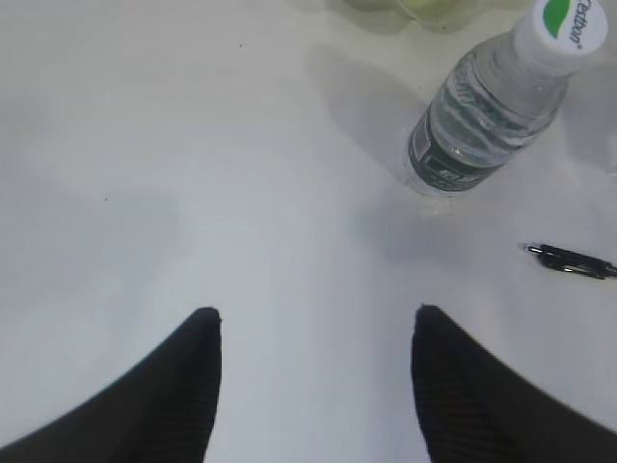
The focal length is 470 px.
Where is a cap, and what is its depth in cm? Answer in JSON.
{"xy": [560, 33], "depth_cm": 19.1}
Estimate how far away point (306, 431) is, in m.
0.316
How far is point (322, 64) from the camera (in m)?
0.379
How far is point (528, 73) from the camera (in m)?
0.209
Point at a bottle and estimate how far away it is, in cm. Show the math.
Position in the image: (502, 95)
Opposite edges: (466, 55), (542, 130)
Apparent size = sqrt((542 - 466)^2 + (130 - 55)^2) = 107 px
Real size ≈ 5.5 cm
Distance from the camera = focal length * real size / apparent size = 470 * 5.5 / 107 = 24.2 cm
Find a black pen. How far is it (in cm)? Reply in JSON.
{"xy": [557, 259], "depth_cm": 34.4}
